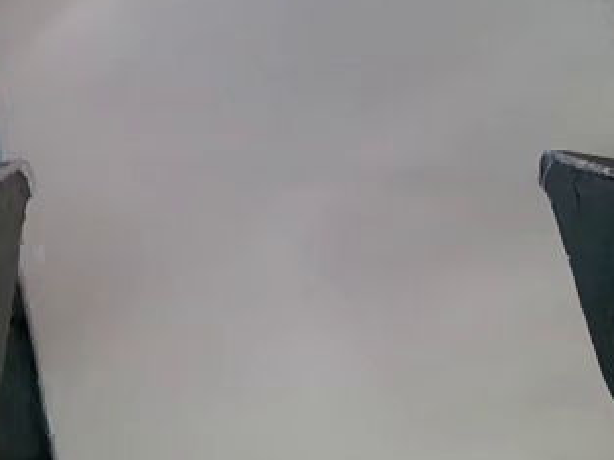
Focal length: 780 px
Depth to the spot at (x=34, y=129), please.
About 28.9 centimetres.
With the spot at (x=12, y=231) as zero, what's the depth of the spot at (x=58, y=293)?
My estimate is 15.8 centimetres.
farther from camera: the spot at (x=40, y=83) or the spot at (x=50, y=316)?
The spot at (x=40, y=83) lies farther out.
When you look at this picture and think about how far things are from the camera, which would you say is nearer, the spot at (x=77, y=310) or the spot at (x=6, y=143)?
The spot at (x=77, y=310) is nearer.
